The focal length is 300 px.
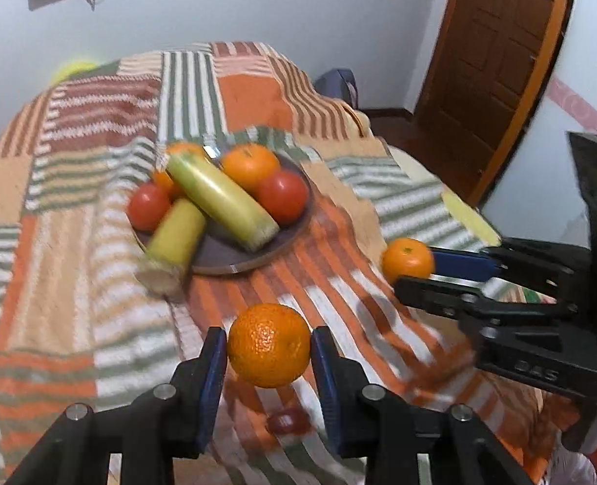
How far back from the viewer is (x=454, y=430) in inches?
2.27

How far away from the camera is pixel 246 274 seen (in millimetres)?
256

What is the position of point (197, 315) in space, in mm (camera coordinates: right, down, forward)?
(-78, 57, 220)

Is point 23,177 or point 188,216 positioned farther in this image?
point 23,177

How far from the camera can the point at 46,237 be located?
0.822ft

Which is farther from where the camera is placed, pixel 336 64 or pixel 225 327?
pixel 336 64

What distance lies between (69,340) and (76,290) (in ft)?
0.175

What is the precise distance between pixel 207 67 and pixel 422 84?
1926mm

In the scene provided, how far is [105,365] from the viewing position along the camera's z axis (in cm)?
17.9

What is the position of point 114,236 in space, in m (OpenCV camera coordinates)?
(-0.170, -0.008, 0.242)

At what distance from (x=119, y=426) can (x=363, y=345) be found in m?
0.188

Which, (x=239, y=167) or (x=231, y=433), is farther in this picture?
(x=239, y=167)

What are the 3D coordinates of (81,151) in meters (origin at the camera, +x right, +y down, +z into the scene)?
(-0.292, -0.131, 0.319)

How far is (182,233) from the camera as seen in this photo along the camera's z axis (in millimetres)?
227

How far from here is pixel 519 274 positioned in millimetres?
159

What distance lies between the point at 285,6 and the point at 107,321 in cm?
148.3

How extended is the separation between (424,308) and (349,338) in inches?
3.05

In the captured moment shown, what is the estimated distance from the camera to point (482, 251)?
17.7 centimetres

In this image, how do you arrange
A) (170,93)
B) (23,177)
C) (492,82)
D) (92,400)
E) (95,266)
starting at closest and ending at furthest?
(92,400) → (95,266) → (23,177) → (170,93) → (492,82)

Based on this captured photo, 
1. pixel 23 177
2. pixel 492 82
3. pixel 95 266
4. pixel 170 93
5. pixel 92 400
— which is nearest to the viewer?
pixel 92 400

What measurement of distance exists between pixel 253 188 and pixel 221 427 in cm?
22.0

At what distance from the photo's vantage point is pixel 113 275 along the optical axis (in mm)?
217

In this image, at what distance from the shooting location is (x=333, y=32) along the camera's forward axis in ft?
4.348
